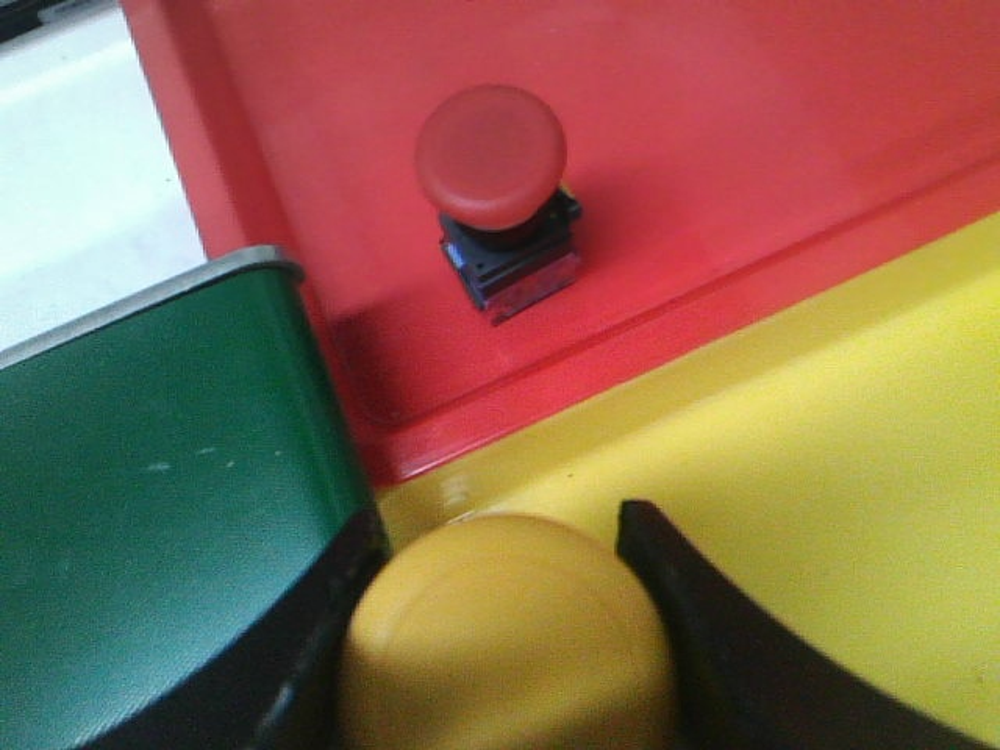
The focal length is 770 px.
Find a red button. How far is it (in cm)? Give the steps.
Position in the image: (491, 147)
Edges: (437, 208), (542, 103)
Size in pixels = √((542 - 437)² + (208 - 103)²) = 148 px
Real size ≈ 3.9 cm
Distance from the camera = focal length · real size / size in pixels = 770 · 3.9 / 148 = 20.3 cm
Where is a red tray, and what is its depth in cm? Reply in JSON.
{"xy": [766, 149], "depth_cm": 27.5}
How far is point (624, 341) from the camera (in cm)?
22.5
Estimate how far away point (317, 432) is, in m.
0.188
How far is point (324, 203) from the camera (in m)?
0.282
